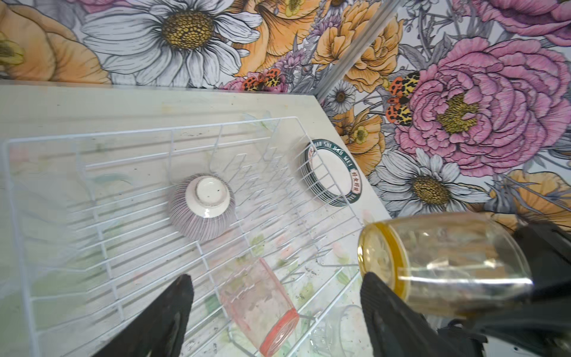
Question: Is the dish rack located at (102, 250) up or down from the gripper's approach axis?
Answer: down

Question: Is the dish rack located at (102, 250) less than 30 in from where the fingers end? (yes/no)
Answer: yes

